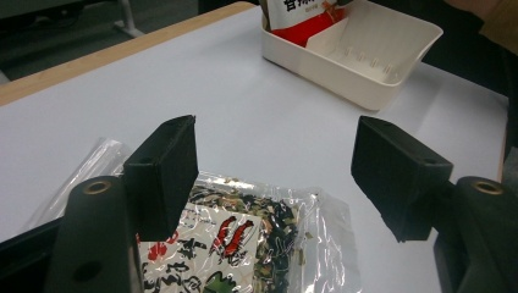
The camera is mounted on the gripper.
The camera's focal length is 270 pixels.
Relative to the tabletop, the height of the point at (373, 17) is 3in.
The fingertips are 6in off the tabletop.
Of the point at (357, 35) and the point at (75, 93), the point at (357, 35) is higher.
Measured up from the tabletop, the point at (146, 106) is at 0in.
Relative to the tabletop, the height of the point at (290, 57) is 1in.
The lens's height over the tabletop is 9in.
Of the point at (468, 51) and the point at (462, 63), the point at (462, 63) is lower.
